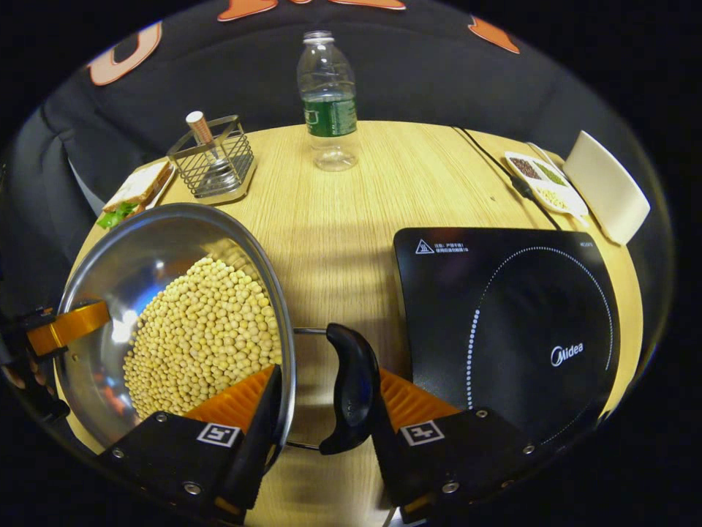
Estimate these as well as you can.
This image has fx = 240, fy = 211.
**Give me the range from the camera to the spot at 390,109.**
Around 382 mm.

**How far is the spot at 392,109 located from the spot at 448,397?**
The distance is about 535 mm.

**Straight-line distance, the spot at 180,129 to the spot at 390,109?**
492 mm

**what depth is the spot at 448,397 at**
Around 132 mm.

